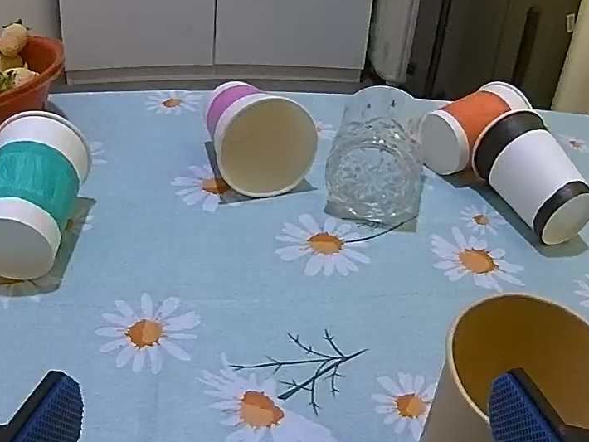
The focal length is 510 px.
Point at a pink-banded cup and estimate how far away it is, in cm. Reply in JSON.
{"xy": [262, 148], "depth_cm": 35.8}
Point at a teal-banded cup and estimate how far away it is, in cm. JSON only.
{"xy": [30, 194], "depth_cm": 26.8}
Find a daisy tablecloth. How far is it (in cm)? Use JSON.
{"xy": [204, 310], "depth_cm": 28.5}
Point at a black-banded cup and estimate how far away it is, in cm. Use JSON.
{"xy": [536, 177], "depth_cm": 34.4}
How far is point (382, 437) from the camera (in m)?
0.23
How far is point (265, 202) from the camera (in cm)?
37.3
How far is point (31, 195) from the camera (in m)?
0.27
